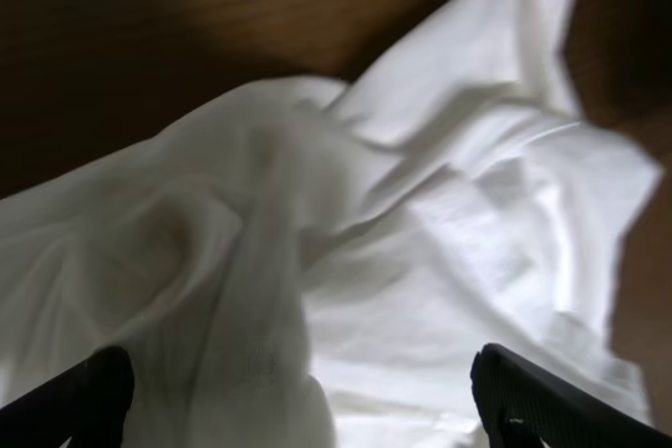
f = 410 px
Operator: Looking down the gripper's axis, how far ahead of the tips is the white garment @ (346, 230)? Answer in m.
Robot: 0.083 meters from the fingertips.
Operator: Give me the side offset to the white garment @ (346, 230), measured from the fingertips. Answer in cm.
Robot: Approximately 1.9 centimeters right.
